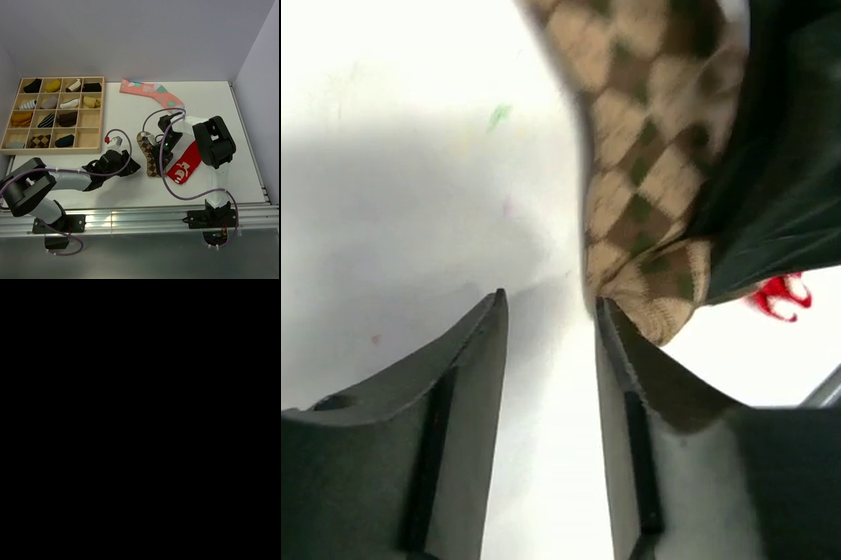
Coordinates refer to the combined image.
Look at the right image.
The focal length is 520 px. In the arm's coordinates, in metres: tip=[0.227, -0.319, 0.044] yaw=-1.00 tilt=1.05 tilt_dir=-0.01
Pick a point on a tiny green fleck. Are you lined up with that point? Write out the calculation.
Tiny green fleck: at (496, 117)
Where the gripper would land if lowered vertically: (483, 292)
Gap right in the image ≈ 0.003 m
Gap up in the image ≈ 0.057 m
Image right, in the arm's axes = (cos(yaw), sin(yaw)) = (cos(-1.00), sin(-1.00)) = (0.540, -0.841)
Image up, in the arm's axes = (-sin(yaw), cos(yaw)) = (0.841, 0.540)
Move = gap right × image right + gap up × image up = 0.003 × (0.540, -0.841) + 0.057 × (0.841, 0.540) = (0.050, 0.028) m
Target = tip + move = (0.227, -0.319) + (0.050, 0.028) = (0.277, -0.291) m
Distance to move = √(0.050² + 0.028²) = 0.057 m
Lined up (within 0.02 m)? 0.057 ≥ 0.02, so no
